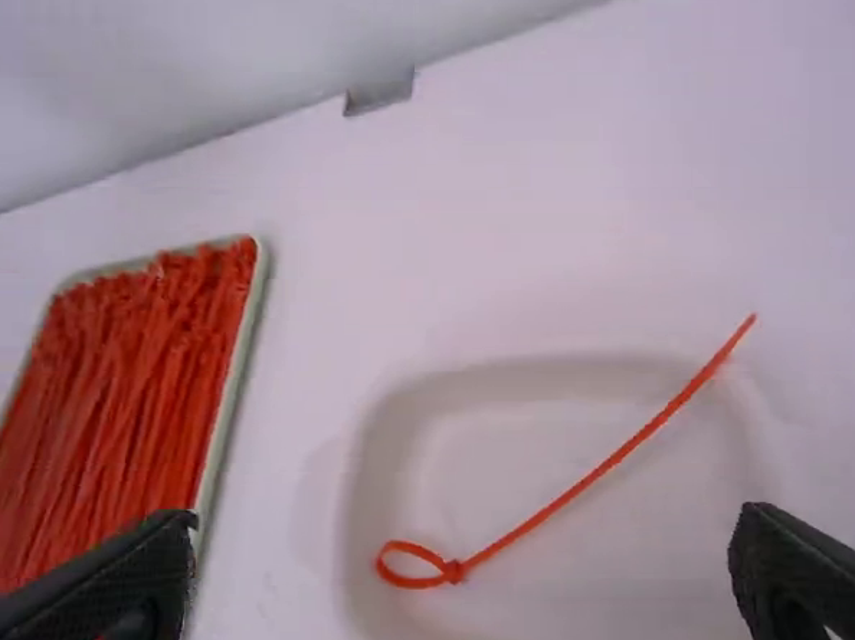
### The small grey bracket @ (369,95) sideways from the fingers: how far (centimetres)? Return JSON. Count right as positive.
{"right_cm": -8.0}

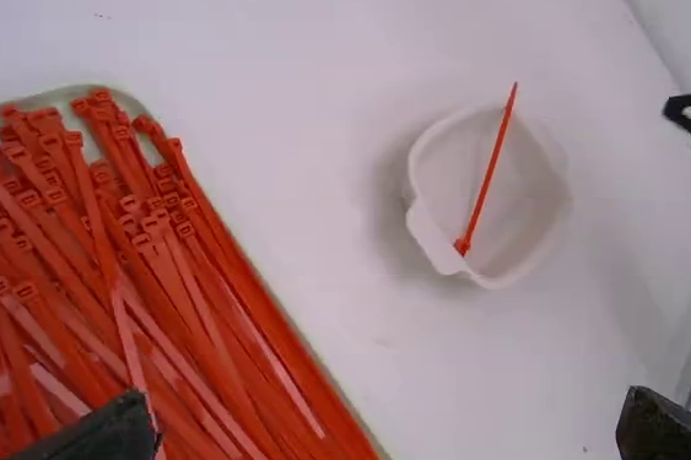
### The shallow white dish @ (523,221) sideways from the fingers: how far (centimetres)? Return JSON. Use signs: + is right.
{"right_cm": 13.7}

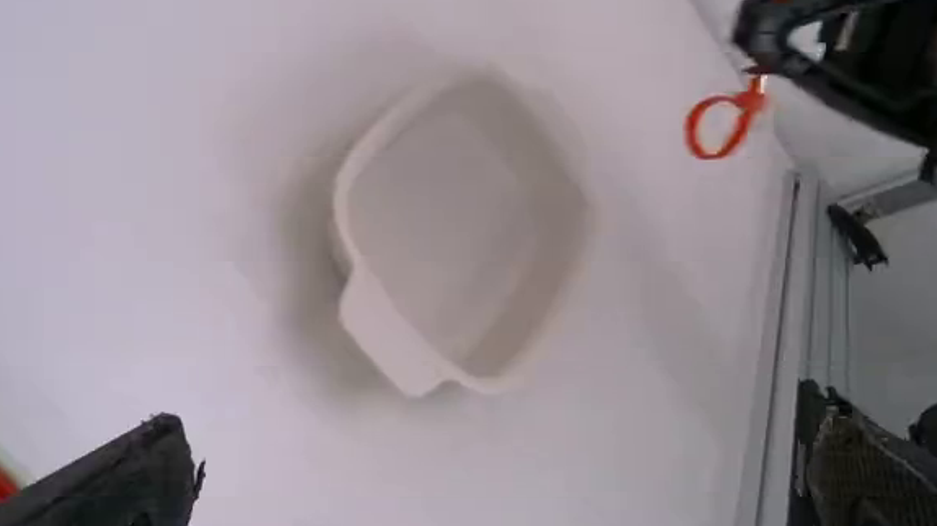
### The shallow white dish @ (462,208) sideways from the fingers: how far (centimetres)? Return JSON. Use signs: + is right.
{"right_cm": -2.3}

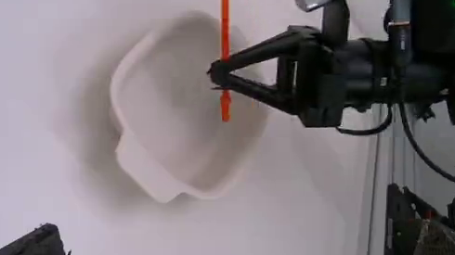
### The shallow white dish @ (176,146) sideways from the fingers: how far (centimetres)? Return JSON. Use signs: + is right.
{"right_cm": -5.9}

